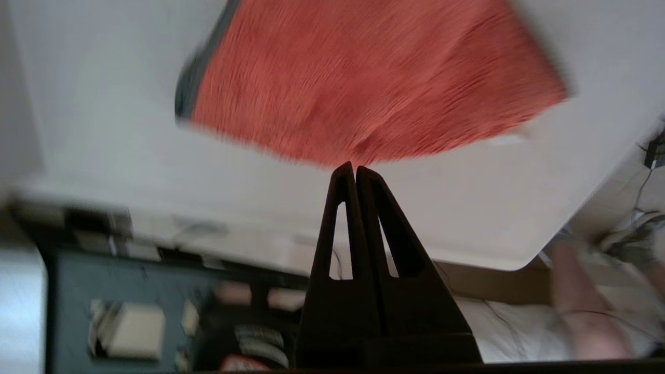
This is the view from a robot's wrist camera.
Question: Depth-wise, the surface at (215, 111) or the surface at (464, 246): which comes first?
Answer: surface at (215, 111)

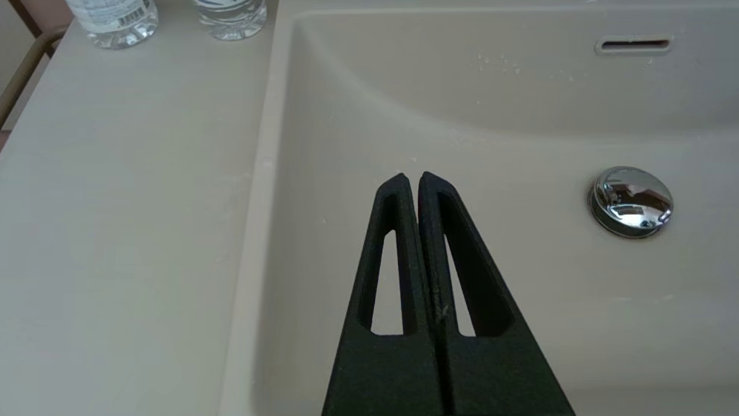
Question: Depth-wise, the surface at (82, 387) or the surface at (474, 186): which comes first?
Answer: surface at (82, 387)

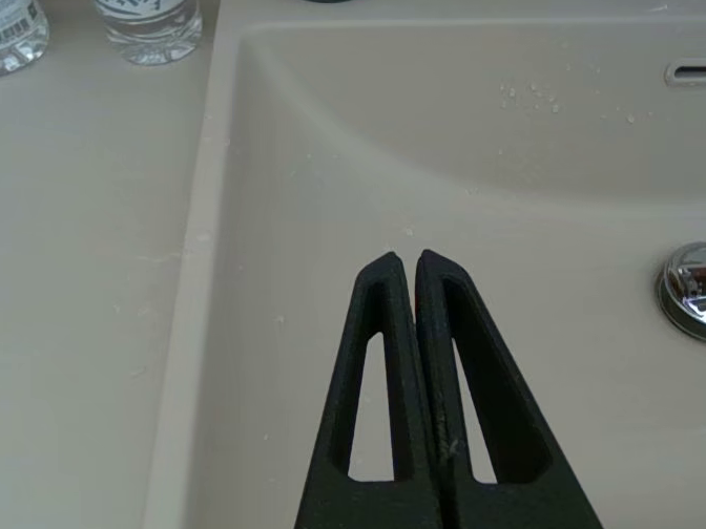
Question: Depth-wise, the surface at (209, 309) or the surface at (170, 255): which comes first?
Answer: surface at (209, 309)

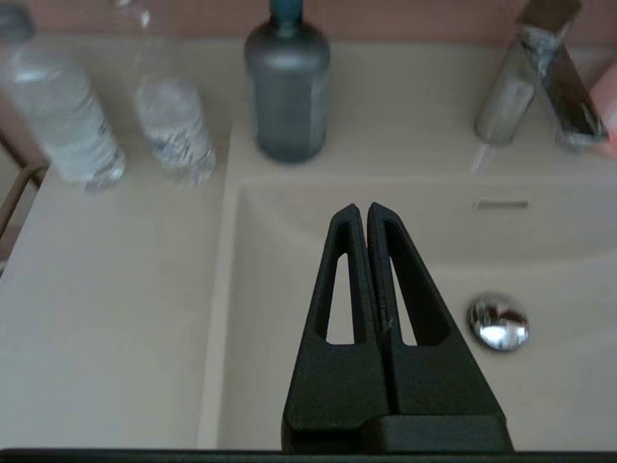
Question: Depth-wise, the surface at (120, 49) or the surface at (526, 263): which comes first?
Answer: surface at (120, 49)

